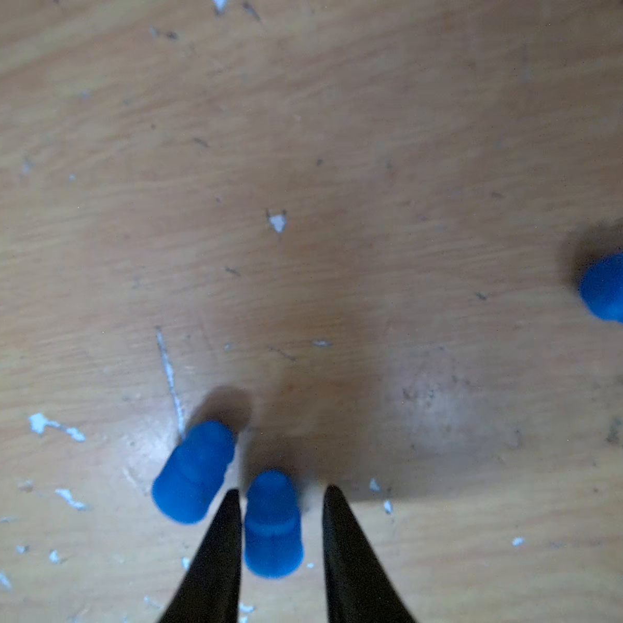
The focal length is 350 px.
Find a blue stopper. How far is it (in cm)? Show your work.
Position in the image: (190, 478)
Edges: (170, 456), (221, 485)
Span in the image = sqrt((221 - 170)**2 + (485 - 456)**2) = 59 px
Real span ~ 1.4 cm
Depth = focal length * real span / span in the image = 350 * 1.4 / 59 = 8.3 cm
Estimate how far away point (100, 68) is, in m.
0.07
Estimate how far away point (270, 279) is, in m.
0.08
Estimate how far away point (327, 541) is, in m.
0.09
